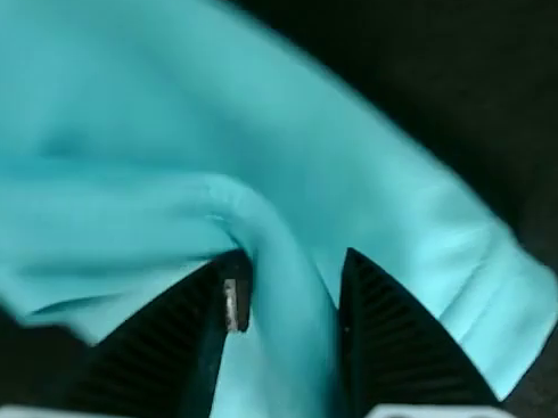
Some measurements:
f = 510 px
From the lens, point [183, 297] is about 111 mm away.
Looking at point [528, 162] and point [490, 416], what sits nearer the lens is point [490, 416].
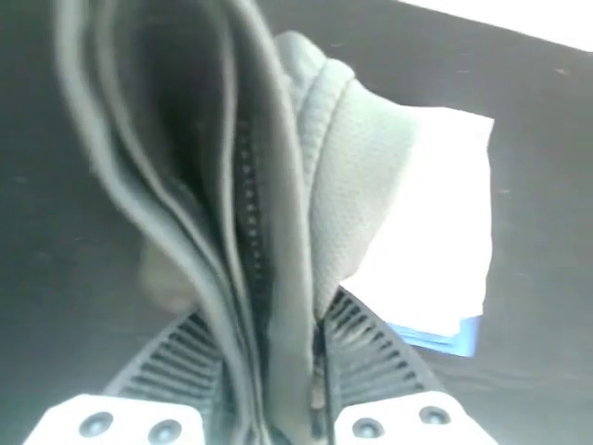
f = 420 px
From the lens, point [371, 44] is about 344 mm away.
